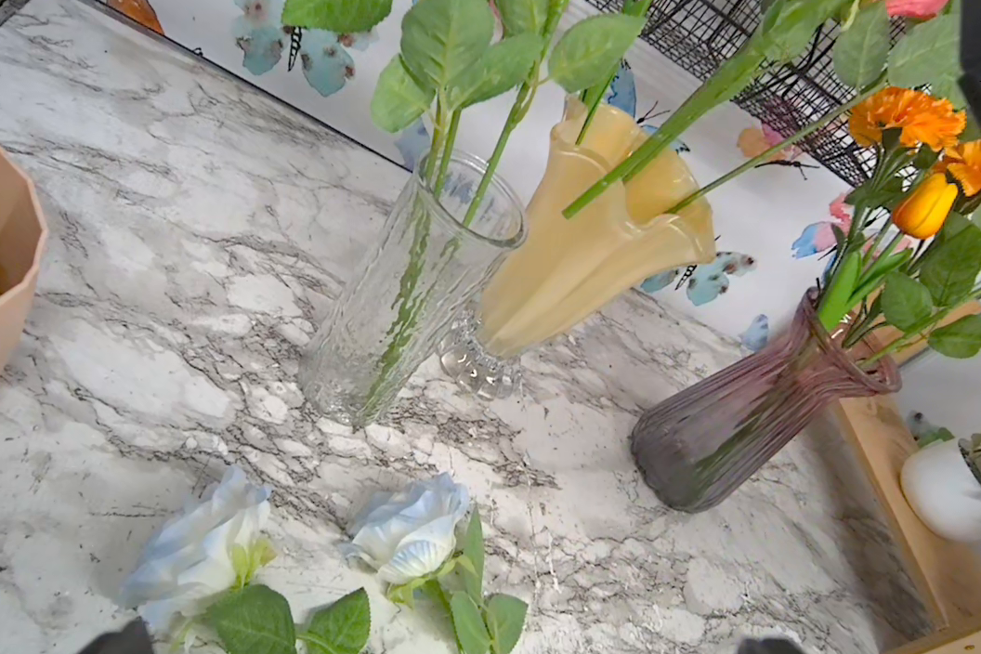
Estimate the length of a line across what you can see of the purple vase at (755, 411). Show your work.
Real span ≈ 19.9 cm
Edges: (652, 488), (841, 348)
Span in pixels = sqrt((841 - 652)^2 + (488 - 348)^2) = 235 px
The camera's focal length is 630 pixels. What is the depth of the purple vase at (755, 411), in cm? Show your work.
Depth = focal length * real span / span in pixels = 630 * 19.9 / 235 = 53.3 cm
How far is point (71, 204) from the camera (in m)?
0.458
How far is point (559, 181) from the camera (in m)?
0.424
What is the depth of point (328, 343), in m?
0.431
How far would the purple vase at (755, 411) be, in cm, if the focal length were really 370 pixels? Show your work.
Depth = focal length * real span / span in pixels = 370 * 19.9 / 235 = 31.3 cm
